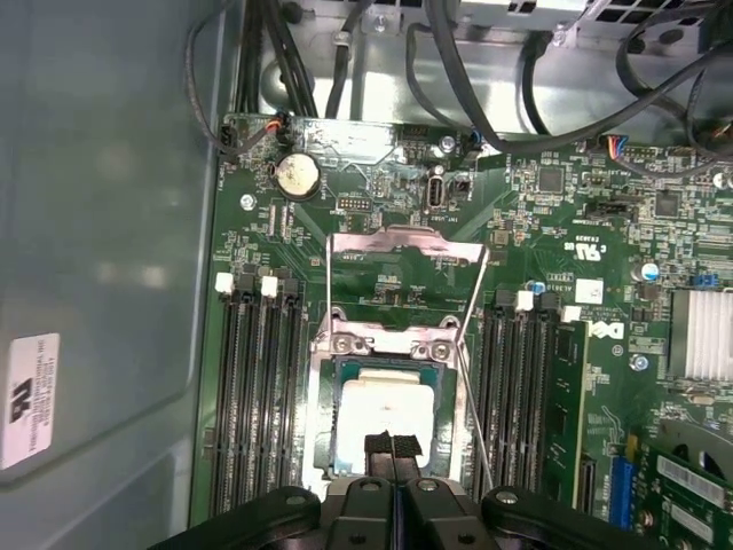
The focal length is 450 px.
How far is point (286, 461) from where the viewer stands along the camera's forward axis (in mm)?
219

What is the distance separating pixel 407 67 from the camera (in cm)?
23.8

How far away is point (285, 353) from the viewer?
0.219 m

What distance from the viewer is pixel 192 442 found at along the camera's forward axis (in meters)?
0.221

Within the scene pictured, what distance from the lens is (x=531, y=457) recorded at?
21.7cm

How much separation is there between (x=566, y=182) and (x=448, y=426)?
13.3 cm

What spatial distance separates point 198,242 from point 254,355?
60 mm

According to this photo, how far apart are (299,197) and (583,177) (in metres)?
0.140

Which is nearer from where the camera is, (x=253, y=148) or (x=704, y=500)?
(x=704, y=500)

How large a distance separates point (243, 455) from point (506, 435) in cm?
12.7

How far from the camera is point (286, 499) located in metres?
0.105

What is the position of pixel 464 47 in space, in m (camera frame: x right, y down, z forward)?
(0.052, -0.123, 0.238)

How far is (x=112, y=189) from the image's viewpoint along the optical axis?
0.138m

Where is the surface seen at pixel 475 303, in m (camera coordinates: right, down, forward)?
(0.053, 0.011, 0.221)

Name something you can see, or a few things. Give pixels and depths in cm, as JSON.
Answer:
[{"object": "cpu", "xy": [386, 407], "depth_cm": 21.2}]

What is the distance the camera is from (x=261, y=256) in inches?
8.75

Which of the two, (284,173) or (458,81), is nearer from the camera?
(458,81)
